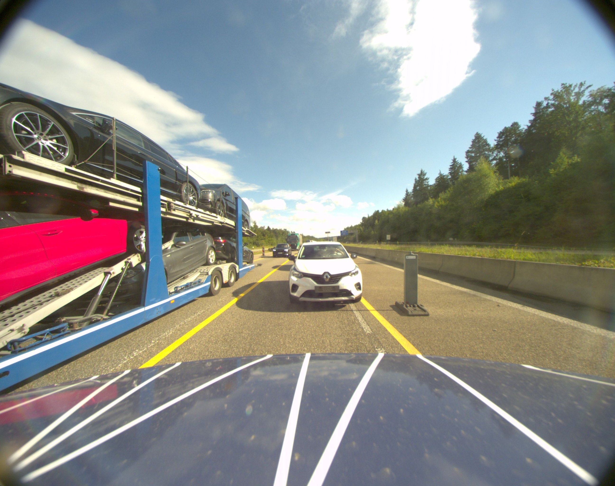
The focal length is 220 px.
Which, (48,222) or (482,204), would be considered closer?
(48,222)

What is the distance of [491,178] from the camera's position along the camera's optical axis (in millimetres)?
34389

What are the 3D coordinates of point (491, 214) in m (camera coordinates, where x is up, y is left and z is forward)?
(5.11, -30.03, 35.41)

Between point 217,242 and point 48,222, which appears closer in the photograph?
point 48,222

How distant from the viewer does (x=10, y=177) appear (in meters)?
2.32

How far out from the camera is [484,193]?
35471mm

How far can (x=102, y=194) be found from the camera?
10.9ft

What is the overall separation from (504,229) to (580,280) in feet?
115

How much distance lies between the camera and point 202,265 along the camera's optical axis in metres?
6.66

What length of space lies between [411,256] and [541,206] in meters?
28.4

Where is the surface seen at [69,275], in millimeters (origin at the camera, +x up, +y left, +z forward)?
(-432, 3407, 3077)

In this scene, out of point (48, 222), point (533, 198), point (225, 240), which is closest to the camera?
point (48, 222)

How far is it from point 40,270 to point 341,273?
4.78 metres

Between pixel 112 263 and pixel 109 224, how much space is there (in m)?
0.70

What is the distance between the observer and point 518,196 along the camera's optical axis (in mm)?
31622

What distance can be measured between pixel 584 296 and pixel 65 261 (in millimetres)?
9505

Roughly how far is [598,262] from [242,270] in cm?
1085

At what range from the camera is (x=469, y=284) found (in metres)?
7.76

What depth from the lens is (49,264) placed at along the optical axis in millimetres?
2860

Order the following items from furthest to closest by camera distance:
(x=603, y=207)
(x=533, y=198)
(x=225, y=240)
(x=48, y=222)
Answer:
(x=533, y=198) → (x=603, y=207) → (x=225, y=240) → (x=48, y=222)

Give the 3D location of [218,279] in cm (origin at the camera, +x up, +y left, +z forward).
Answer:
(-109, 287, 685)

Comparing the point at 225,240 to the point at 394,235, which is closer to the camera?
the point at 225,240

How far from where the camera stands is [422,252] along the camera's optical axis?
11950 mm
